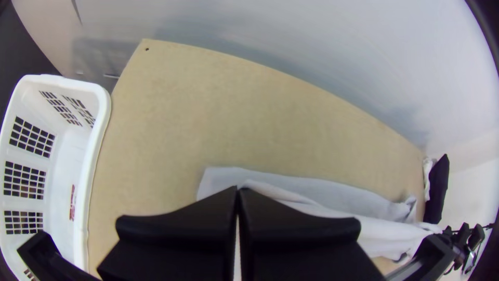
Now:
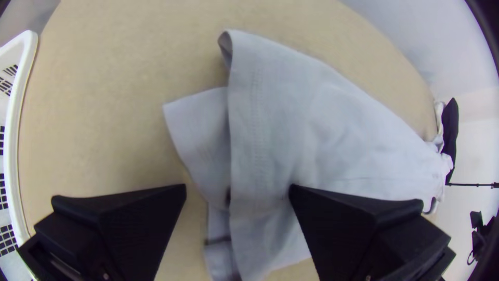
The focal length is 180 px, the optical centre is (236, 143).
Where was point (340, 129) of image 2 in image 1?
[299, 200]
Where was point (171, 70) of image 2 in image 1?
[213, 160]
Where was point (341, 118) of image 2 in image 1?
[301, 194]
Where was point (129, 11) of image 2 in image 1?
[187, 110]
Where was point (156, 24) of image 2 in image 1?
[205, 127]
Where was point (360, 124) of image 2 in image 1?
[316, 197]
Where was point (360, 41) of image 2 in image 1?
[341, 130]
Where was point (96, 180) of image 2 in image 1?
[163, 209]
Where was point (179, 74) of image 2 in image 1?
[217, 163]
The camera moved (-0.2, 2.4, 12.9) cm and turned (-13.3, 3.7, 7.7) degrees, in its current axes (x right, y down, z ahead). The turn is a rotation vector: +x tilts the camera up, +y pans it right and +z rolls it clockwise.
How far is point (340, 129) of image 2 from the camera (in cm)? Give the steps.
Match in image 1: (299, 200)
Lens distortion: too large to triangulate
Estimated depth ~ 12.7 cm
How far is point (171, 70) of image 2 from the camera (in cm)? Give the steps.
Match in image 1: (213, 160)
Lens distortion: too large to triangulate
Estimated depth ~ 11.7 cm
